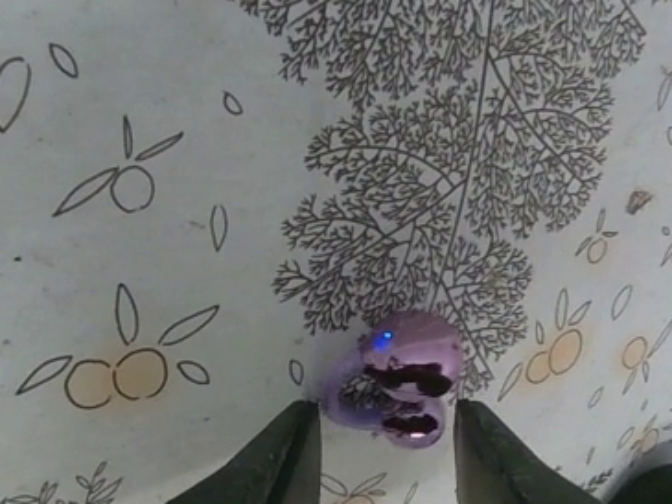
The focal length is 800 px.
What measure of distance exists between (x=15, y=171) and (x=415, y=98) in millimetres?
64

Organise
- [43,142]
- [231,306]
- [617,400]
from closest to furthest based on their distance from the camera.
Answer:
[43,142] → [231,306] → [617,400]

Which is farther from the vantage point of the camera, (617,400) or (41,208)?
(617,400)

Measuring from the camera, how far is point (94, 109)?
4.52 inches

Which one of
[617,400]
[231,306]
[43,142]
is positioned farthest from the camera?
[617,400]

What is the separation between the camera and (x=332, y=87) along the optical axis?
12.9 centimetres

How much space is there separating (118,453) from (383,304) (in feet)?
0.177

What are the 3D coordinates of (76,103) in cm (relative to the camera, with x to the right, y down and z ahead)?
(-3.5, -2.0, 11.4)

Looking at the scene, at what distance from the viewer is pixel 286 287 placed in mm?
139

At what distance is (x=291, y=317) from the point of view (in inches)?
5.57

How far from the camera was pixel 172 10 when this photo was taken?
11.5 cm

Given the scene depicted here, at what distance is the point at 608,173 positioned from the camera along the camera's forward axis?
0.164m

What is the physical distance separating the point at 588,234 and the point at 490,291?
0.026m

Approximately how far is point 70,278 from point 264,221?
31mm

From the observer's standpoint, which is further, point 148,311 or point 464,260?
point 464,260

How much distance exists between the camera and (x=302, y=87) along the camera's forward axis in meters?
0.127

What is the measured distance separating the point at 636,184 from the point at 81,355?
0.117 metres

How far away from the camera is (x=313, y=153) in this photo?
13.2cm

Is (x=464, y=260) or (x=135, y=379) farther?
(x=464, y=260)

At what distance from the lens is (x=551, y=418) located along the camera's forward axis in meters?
0.185

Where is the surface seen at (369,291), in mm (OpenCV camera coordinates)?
(6, 7, 147)

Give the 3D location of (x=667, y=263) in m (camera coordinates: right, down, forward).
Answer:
(0.078, 0.003, 0.183)
